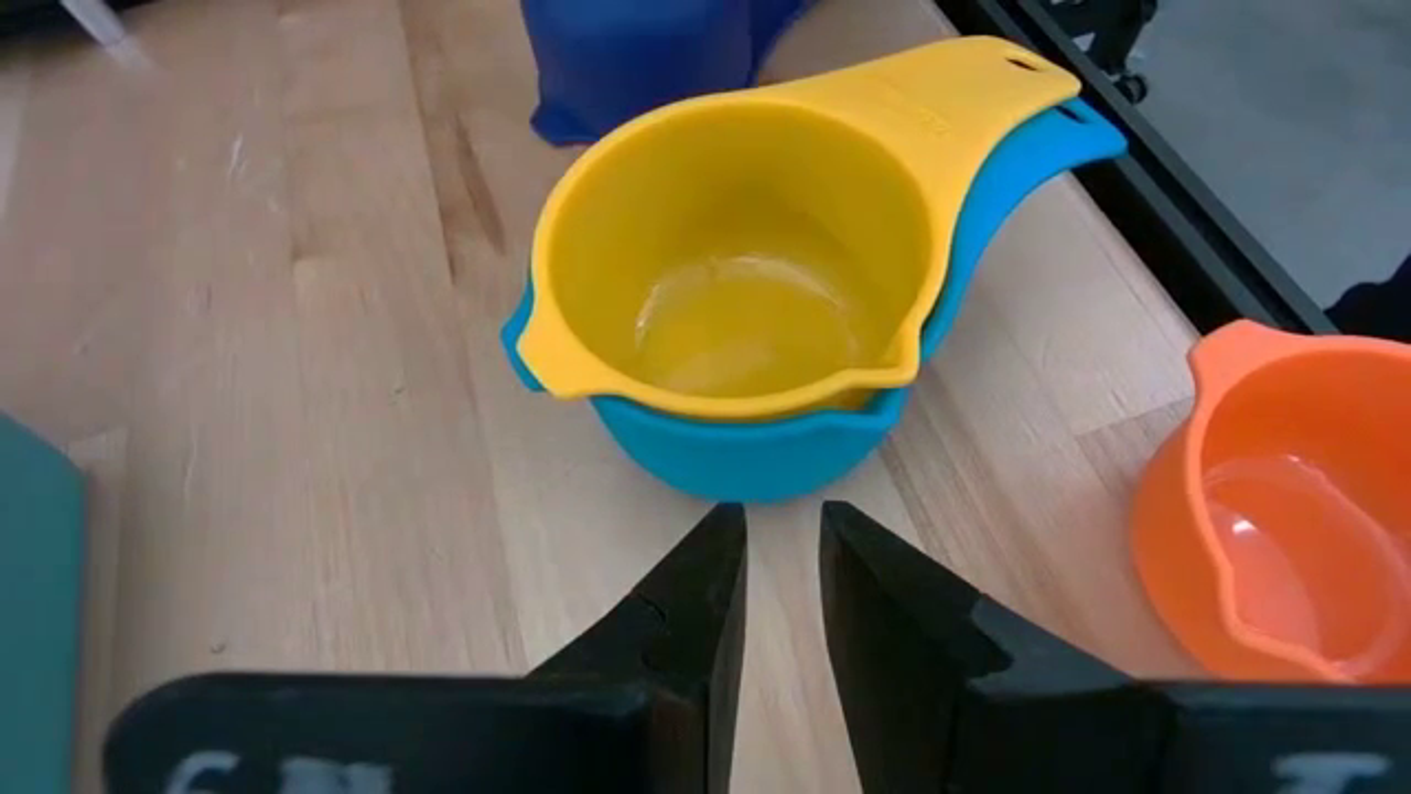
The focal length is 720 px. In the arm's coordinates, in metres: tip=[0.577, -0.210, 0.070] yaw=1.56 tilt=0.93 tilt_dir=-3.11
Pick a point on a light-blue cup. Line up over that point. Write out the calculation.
Light-blue cup: at (750, 444)
Where the gripper would land: (775, 633)
Offset right in the image ≈ -0.004 m
Offset up in the image ≈ 0.019 m
Image right, in the arm's axes = (cos(yaw), sin(yaw)) = (cos(1.56), sin(1.56)) = (0.011, 1.000)
Image up, in the arm's axes = (-sin(yaw), cos(yaw)) = (-1.000, 0.011)
Move = offset right × image right + offset up × image up = -0.004 × (0.011, 1.000) + 0.019 × (-1.000, 0.011) = (-0.019, -0.004) m
Target = tip + move = (0.577, -0.210) + (-0.019, -0.004) = (0.558, -0.214) m
Length of the move = √((-0.019)² + (-0.004)²) = 0.019 m
Lined up before moving (within 0.02 m)? 0.019 < 0.02, so yes
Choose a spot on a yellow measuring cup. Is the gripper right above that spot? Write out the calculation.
Yellow measuring cup: at (728, 245)
Where the gripper would land: (775, 633)
Offset right in the image ≈ -0.008 m
Offset up in the image ≈ 0.091 m
Image right, in the arm's axes = (cos(yaw), sin(yaw)) = (cos(1.56), sin(1.56)) = (0.011, 1.000)
Image up, in the arm's axes = (-sin(yaw), cos(yaw)) = (-1.000, 0.011)
Move = offset right × image right + offset up × image up = -0.008 × (0.011, 1.000) + 0.091 × (-1.000, 0.011) = (-0.091, -0.007) m
Target = tip + move = (0.577, -0.210) + (-0.091, -0.007) = (0.486, -0.217) m
Length of the move = √((-0.091)² + (-0.007)²) = 0.091 m
Lined up (within 0.02 m)? 0.091 ≥ 0.02, so no
